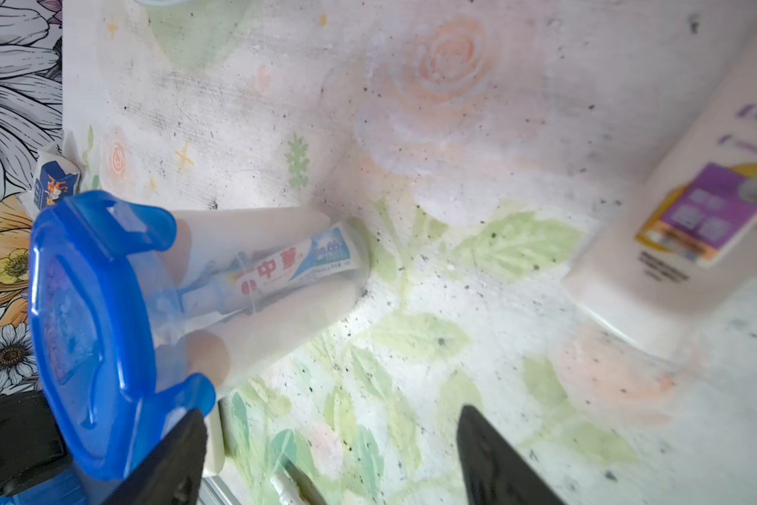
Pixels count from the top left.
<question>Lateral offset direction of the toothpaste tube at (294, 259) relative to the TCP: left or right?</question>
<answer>left</answer>
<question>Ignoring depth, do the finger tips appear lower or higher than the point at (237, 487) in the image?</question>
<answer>higher</answer>
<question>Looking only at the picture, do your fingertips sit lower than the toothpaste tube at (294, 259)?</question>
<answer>yes</answer>
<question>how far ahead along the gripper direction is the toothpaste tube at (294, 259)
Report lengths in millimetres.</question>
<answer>88mm</answer>
